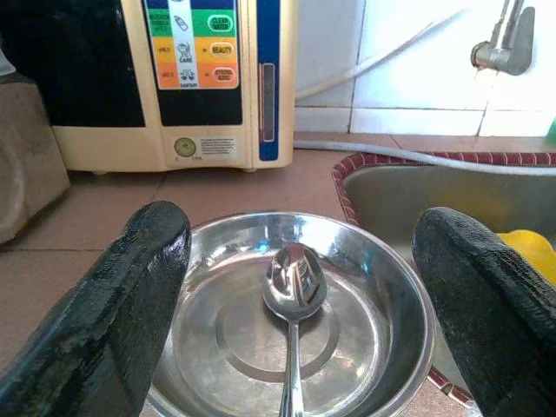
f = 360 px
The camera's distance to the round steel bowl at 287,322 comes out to 0.207 m.
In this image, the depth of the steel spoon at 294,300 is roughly 0.214 m.
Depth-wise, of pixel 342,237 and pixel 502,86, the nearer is pixel 342,237.
